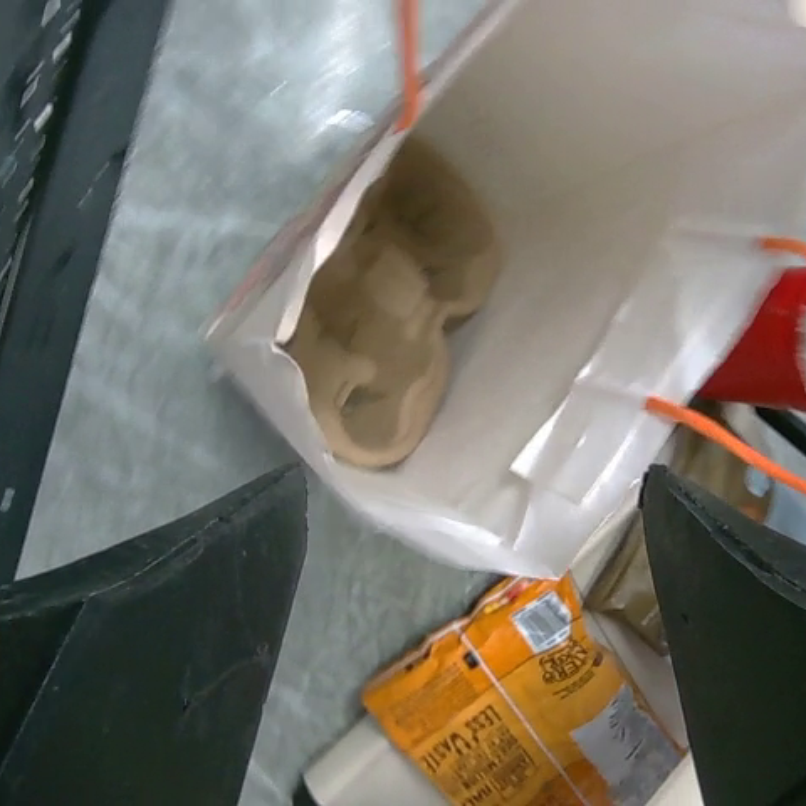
The remaining forward travel before the fingers are even with the brown cup carrier is 8 in.
To bring the tool in line with the brown cup carrier, nudge it left.
